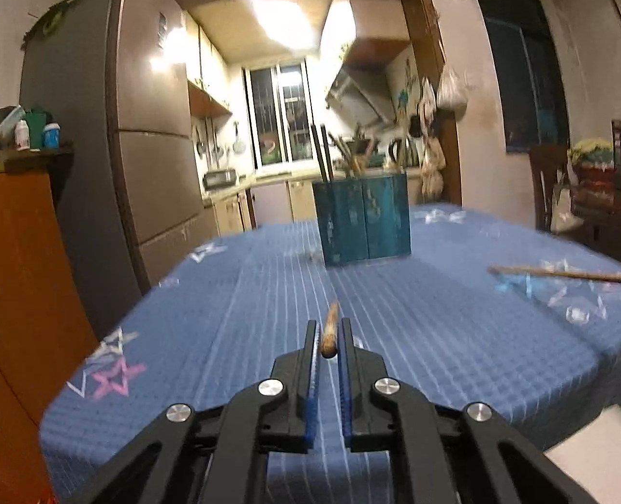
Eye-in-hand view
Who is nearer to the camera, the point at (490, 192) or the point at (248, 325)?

The point at (248, 325).

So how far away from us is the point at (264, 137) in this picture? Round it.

351 cm.

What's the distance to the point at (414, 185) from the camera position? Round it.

170 cm.

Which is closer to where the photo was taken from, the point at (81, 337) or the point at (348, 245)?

The point at (348, 245).

